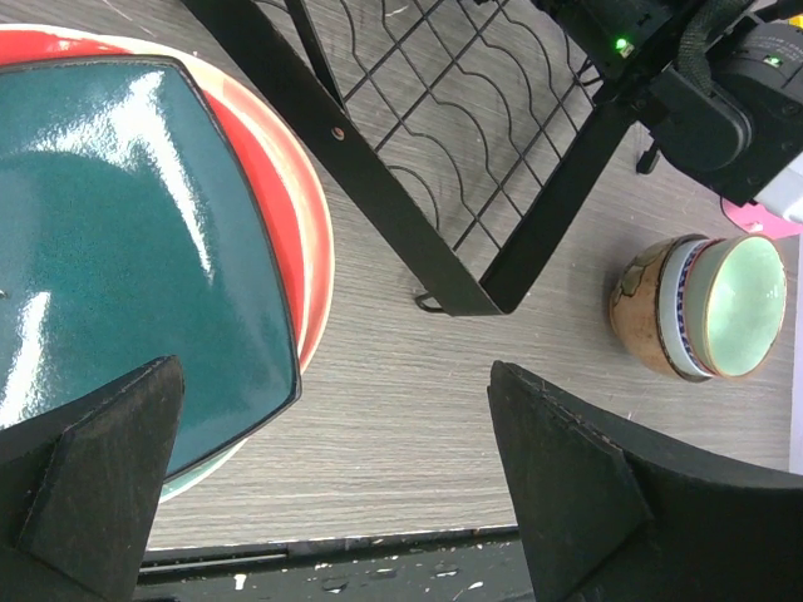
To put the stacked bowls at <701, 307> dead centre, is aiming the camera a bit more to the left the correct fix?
No.

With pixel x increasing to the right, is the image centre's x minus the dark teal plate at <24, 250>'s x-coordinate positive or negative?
Positive.

